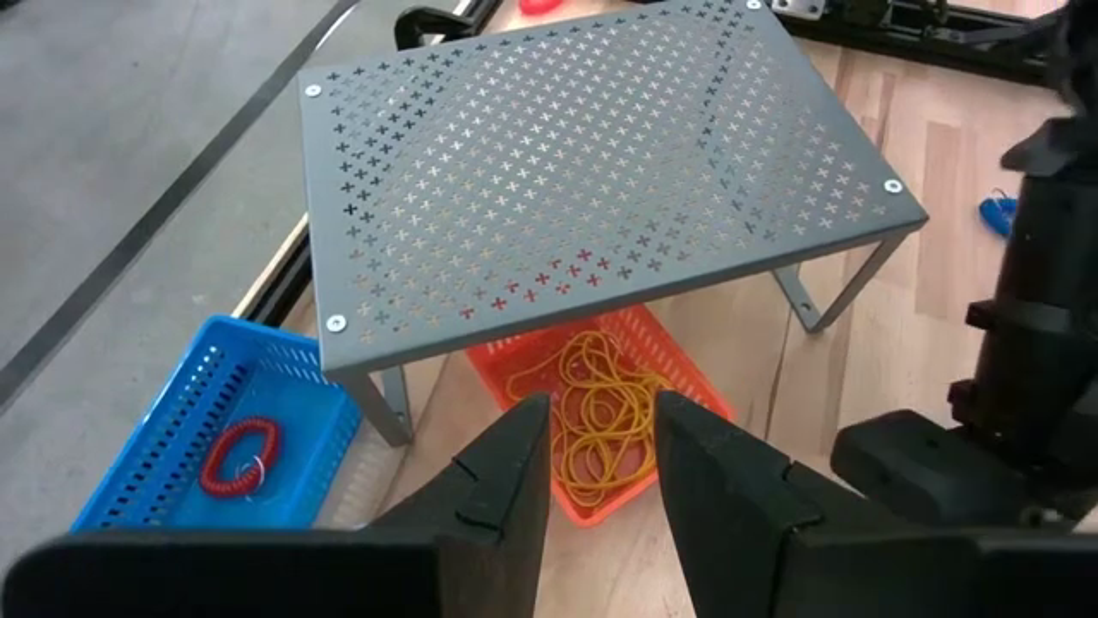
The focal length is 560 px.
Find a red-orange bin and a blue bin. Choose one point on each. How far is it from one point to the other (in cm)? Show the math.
Red-orange bin: at (594, 423), depth ≈ 36.5 cm
Blue bin: at (208, 447), depth ≈ 36.4 cm
Offset across the image ≈ 25.5 cm
Depth offset = 36.5 − 36.4 = 0.1 cm
Total distance = √(offset across the image² + depth offset²) = √(25.5² + 0.1²) = 25.5 cm
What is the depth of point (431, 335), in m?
0.259
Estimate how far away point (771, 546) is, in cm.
6.2
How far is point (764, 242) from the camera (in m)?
0.279
